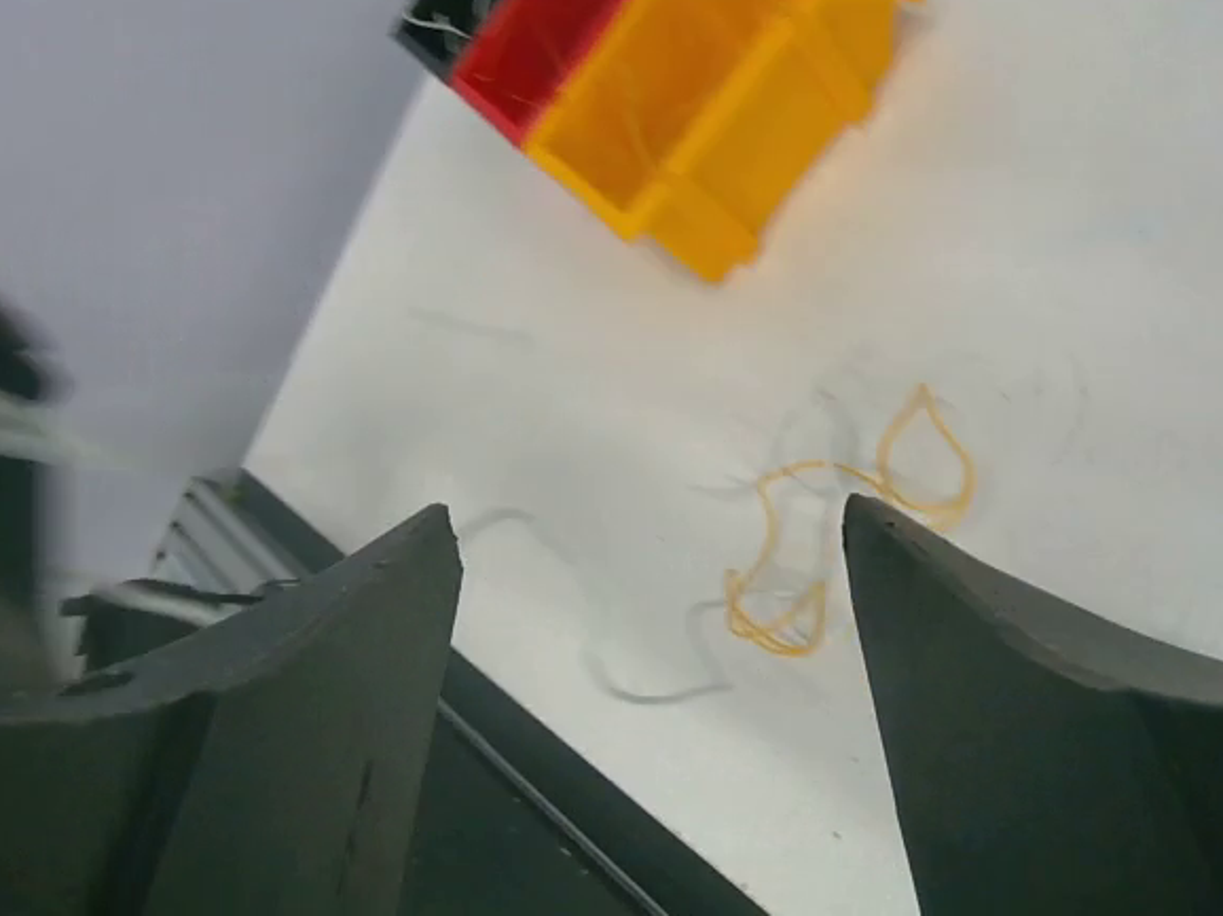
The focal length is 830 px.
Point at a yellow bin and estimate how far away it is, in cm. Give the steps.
Location: (671, 117)
Edge pixels: (624, 6), (821, 150)
Span in the image = √((821 − 624)² + (150 − 6)²) = 244 px
True span ≈ 13.2 cm
Depth = focal length × true span / span in the image = 830 × 13.2 / 244 = 44.9 cm
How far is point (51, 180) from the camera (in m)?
0.623
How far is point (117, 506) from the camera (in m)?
0.717
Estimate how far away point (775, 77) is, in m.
0.368
